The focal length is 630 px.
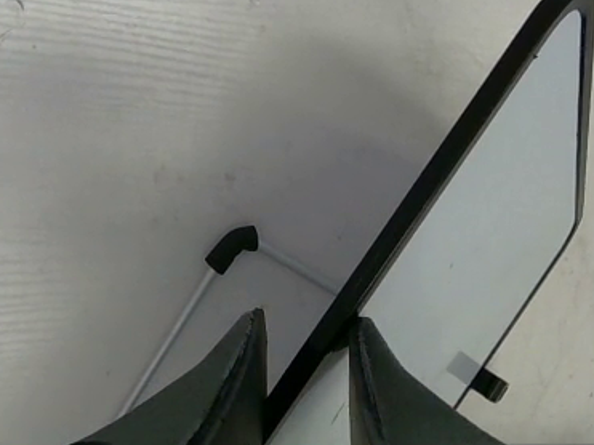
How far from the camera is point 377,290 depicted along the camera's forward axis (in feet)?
0.481

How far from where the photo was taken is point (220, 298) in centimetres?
29.0

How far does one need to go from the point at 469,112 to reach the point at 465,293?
3.21 inches

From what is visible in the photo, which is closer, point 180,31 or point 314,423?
point 314,423

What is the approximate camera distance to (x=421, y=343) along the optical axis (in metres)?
0.198

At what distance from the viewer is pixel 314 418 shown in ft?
0.511

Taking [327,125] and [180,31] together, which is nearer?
[180,31]

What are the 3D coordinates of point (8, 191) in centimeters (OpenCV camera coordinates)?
(-11.2, -1.2, 25.1)

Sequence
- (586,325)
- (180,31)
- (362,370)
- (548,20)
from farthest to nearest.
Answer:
(586,325) > (180,31) > (548,20) > (362,370)

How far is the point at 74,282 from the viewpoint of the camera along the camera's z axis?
0.876 ft

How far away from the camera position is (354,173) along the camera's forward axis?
297 millimetres

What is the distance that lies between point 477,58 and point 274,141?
0.110 metres

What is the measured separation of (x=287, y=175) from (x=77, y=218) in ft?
0.298

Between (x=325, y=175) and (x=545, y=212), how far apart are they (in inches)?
3.95

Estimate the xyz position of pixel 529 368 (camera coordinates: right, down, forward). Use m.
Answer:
(0.138, 0.087, 0.362)

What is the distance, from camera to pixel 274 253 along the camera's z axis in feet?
0.961

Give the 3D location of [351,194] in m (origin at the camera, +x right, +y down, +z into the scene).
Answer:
(0.026, -0.013, 0.299)

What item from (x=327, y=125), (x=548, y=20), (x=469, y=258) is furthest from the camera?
(x=327, y=125)

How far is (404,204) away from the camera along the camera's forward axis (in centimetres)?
14.4

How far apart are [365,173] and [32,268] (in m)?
0.151

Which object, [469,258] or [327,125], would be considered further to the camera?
[327,125]

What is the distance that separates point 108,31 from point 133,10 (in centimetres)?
1.3

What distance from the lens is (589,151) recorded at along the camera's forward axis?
1.119 feet
